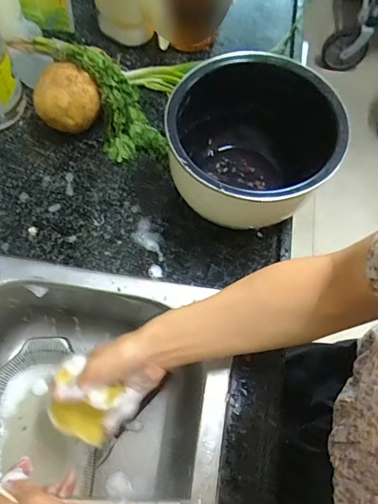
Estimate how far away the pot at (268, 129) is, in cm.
49.9
